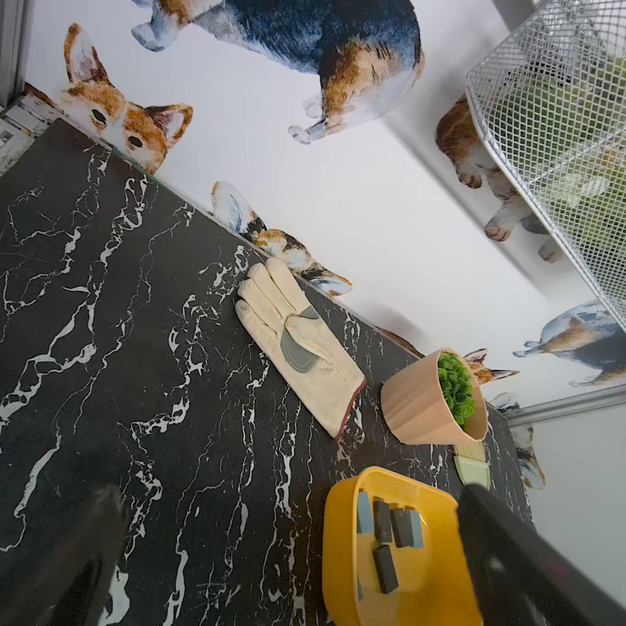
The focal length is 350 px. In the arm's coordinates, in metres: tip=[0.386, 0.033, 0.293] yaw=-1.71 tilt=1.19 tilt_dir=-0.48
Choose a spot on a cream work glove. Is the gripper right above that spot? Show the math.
Cream work glove: at (289, 331)
Where the gripper would land: (66, 540)
Offset right in the picture ≈ 0.204 m
Offset up in the picture ≈ 0.244 m
Picture right, in the arm's axes = (cos(yaw), sin(yaw)) = (cos(-1.71), sin(-1.71)) = (-0.139, -0.990)
Picture up, in the arm's axes = (-sin(yaw), cos(yaw)) = (0.990, -0.139)
Move = offset right · picture right + offset up · picture up = 0.204 · (-0.139, -0.990) + 0.244 · (0.990, -0.139) = (0.213, -0.236) m
New position = tip + move = (0.386, 0.033) + (0.213, -0.236) = (0.599, -0.203) m
Distance to move = √(0.213² + (-0.236)²) = 0.318 m
Lined up (within 0.02 m)? 0.318 ≥ 0.02, so no
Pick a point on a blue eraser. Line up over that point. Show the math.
Blue eraser: at (365, 525)
Where the gripper would land: (66, 540)
Offset right in the picture ≈ 0.340 m
Offset up in the picture ≈ 0.023 m
Picture right, in the arm's axes = (cos(yaw), sin(yaw)) = (cos(-1.71), sin(-1.71)) = (-0.139, -0.990)
Picture up, in the arm's axes = (-sin(yaw), cos(yaw)) = (0.990, -0.139)
Move = offset right · picture right + offset up · picture up = 0.340 · (-0.139, -0.990) + 0.023 · (0.990, -0.139) = (-0.024, -0.340) m
New position = tip + move = (0.386, 0.033) + (-0.024, -0.340) = (0.362, -0.307) m
Distance to move = √((-0.024)² + (-0.340)²) = 0.341 m
Already lined up (within 0.02 m)? 0.341 ≥ 0.02, so no
